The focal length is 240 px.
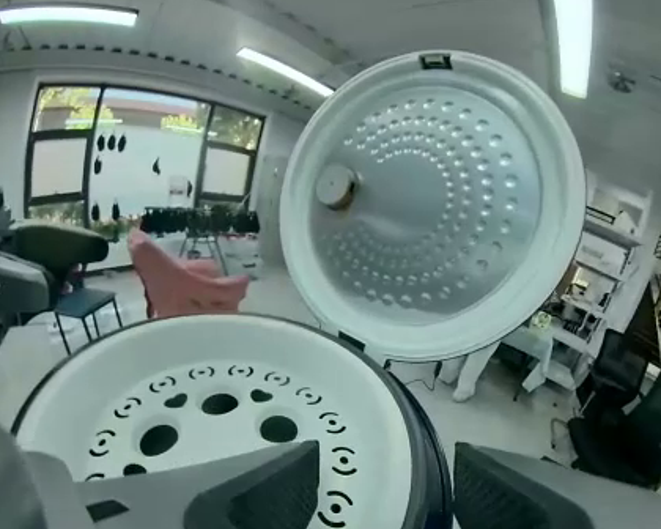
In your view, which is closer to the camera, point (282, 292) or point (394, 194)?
point (394, 194)

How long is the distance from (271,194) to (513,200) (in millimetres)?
4160

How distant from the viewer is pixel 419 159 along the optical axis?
0.183 m

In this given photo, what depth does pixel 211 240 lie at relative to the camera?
122.11 inches

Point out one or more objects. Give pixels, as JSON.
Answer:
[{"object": "tray", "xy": [183, 405]}, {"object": "cooker", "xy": [422, 523]}]

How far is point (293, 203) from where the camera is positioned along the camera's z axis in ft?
0.860

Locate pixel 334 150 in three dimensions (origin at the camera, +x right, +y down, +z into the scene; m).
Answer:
(0.001, -0.113, 0.238)

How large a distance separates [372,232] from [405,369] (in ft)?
6.361

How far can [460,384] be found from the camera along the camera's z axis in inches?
57.21

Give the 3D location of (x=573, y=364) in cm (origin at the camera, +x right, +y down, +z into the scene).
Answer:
(286.8, 103.8, 171.4)

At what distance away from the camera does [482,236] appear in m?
0.149

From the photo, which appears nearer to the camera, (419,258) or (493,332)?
(493,332)

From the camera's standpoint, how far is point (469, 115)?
0.514 feet

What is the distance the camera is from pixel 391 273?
0.645ft

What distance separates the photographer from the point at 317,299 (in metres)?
0.234

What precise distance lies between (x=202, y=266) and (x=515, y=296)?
6.057 ft

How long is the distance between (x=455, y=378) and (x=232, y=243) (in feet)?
10.747

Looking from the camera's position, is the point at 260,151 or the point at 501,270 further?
the point at 260,151
